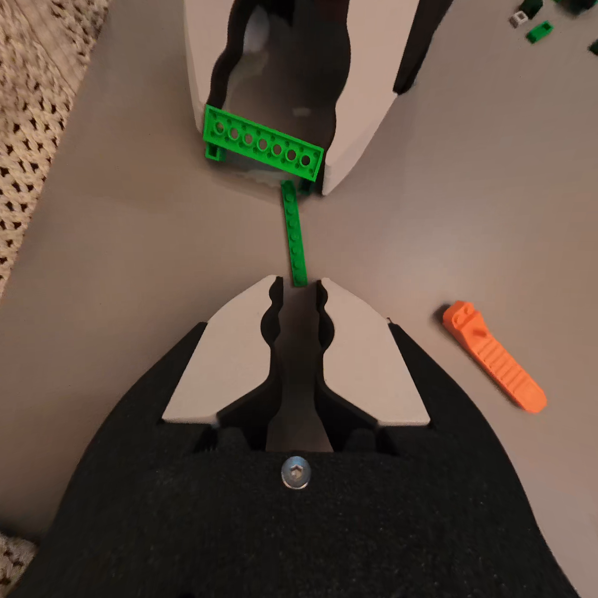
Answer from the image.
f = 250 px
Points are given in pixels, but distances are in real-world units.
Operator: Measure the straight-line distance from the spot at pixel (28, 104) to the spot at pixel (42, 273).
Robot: 9.3 cm
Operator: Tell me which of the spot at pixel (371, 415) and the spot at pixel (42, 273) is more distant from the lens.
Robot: the spot at pixel (42, 273)
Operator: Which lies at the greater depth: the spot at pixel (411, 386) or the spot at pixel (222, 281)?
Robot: the spot at pixel (222, 281)
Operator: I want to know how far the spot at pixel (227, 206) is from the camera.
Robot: 15.1 cm
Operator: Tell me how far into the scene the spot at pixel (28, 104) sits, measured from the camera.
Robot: 13.8 cm
